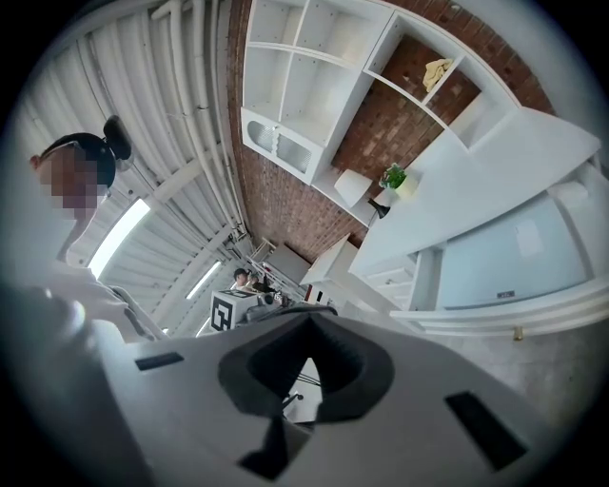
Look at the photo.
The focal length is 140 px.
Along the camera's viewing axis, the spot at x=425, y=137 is 54.6 centimeters out.
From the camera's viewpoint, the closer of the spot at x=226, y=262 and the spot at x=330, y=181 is the spot at x=330, y=181.
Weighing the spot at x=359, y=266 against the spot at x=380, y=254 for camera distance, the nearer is the spot at x=380, y=254.
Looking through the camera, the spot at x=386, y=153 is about 75.5 centimeters away.
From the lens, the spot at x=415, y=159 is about 66.9 centimeters away.
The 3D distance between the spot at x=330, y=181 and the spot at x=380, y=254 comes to 64.6 centimeters.
